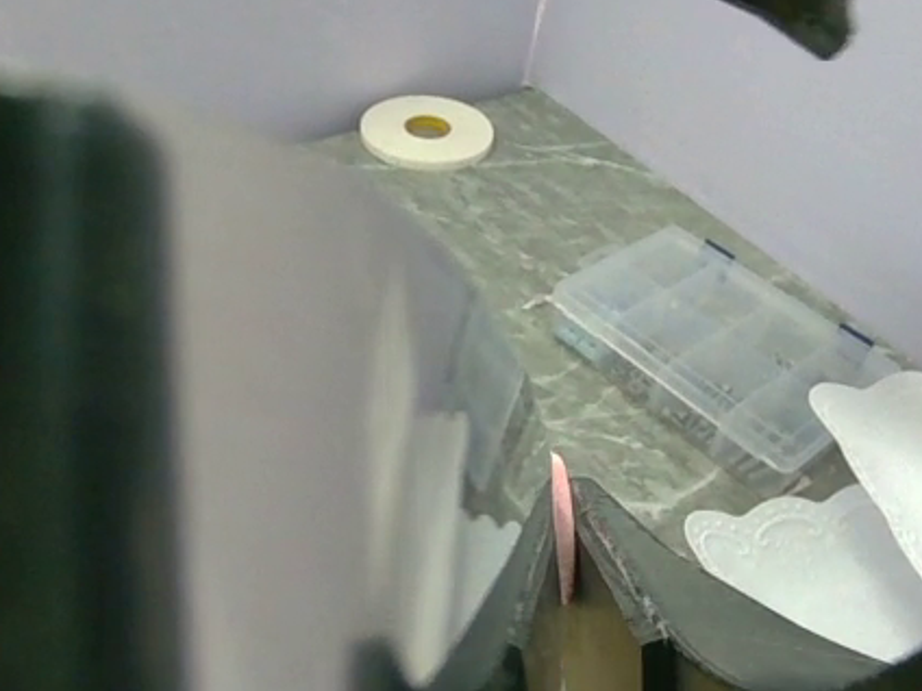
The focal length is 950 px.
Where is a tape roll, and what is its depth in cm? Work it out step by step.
Position in the image: (427, 133)
Edge pixels: (359, 133), (492, 133)
Size in pixels = 492 - 359 = 133 px
Real size: about 12.1 cm
Distance from the camera = focal length * real size / size in pixels = 950 * 12.1 / 133 = 86.4 cm
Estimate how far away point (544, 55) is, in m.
0.951
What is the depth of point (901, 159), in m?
0.658
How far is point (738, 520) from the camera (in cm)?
54.7
